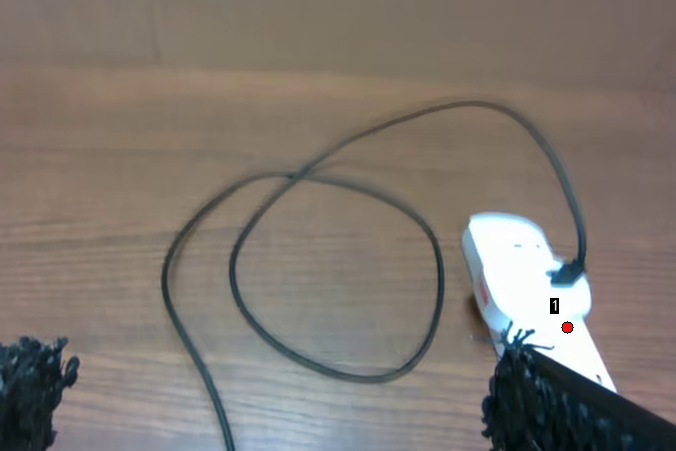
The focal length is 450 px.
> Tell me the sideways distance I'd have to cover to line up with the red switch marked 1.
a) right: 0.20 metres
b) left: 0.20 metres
a)
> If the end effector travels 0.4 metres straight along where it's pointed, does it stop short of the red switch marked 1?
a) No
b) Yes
a)
